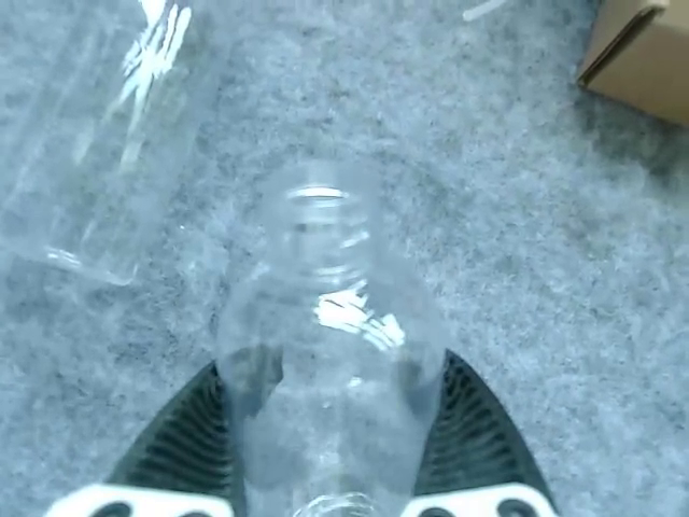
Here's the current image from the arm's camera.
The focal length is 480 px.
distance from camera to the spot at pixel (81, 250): 15.4cm
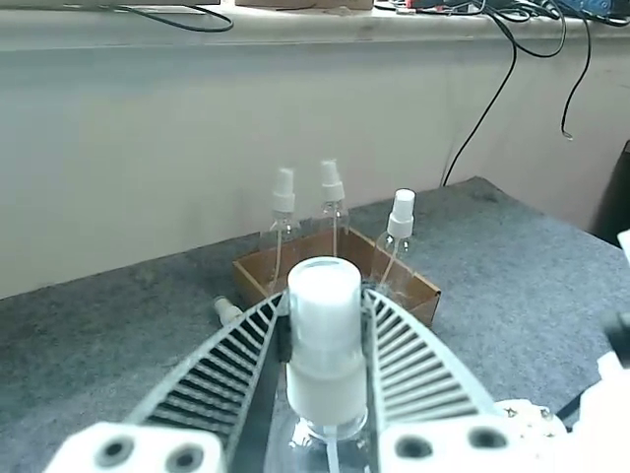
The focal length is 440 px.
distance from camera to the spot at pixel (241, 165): 53.6cm
